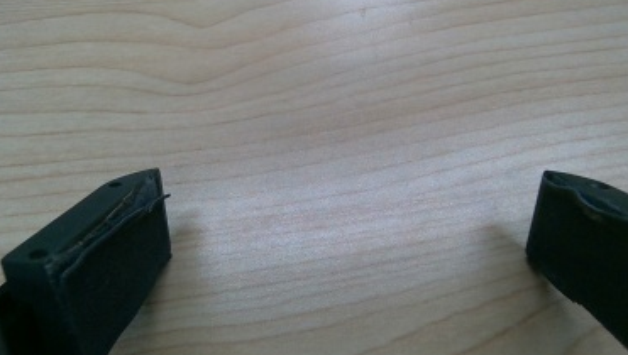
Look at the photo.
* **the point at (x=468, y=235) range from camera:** 11 centimetres
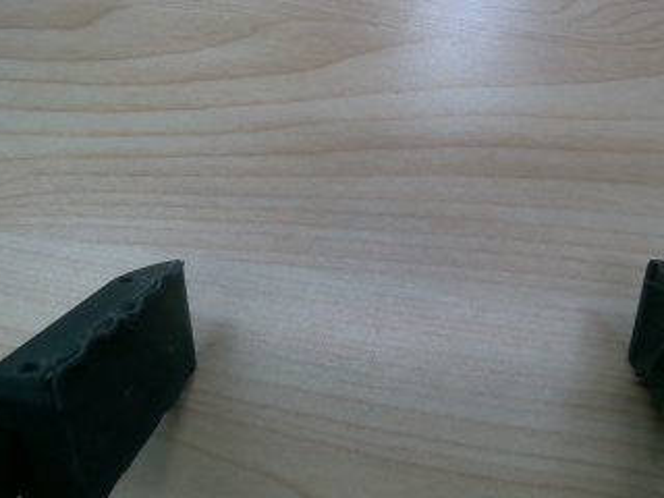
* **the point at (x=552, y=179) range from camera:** 11 centimetres
